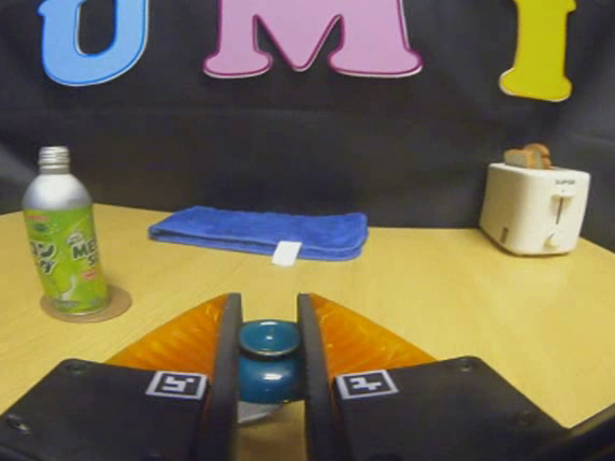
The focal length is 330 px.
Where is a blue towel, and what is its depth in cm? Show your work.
Pixel: (259, 230)
Edge pixels: (149, 228), (364, 237)
Span in the image = √((364 - 149)² + (237 - 228)²) = 215 px
True span ≈ 34.1 cm
Depth = focal length × true span / span in the image = 330 × 34.1 / 215 = 52.3 cm
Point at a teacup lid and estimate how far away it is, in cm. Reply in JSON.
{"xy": [269, 361], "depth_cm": 9.9}
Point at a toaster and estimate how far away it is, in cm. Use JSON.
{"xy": [533, 205], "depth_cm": 34.9}
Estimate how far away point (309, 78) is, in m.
0.502
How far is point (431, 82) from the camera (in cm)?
46.1
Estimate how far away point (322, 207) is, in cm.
59.2
